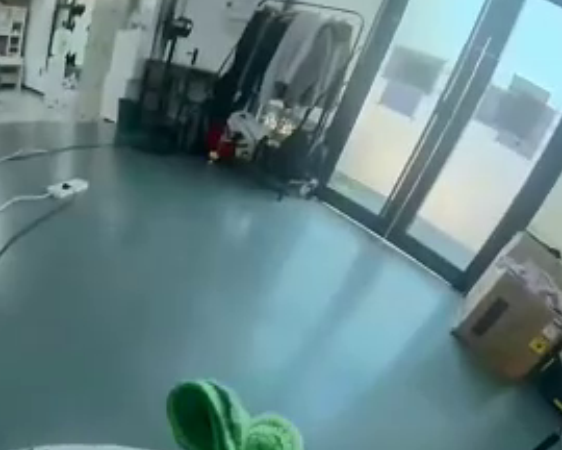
From this vantage point, how far off is the spot at pixel (321, 432), in m? Answer: 0.72
distance from camera to the spot at pixel (152, 286), in m? Answer: 1.01
Depth to the spot at pixel (334, 221), please. Measure in m. Answer: 2.51
Distance of the spot at pixel (515, 242) from camera < 0.8m? Return a boolean. Answer: false
How far does the spot at pixel (321, 432) sit from the spot at pixel (515, 242), in m? Answer: 1.77
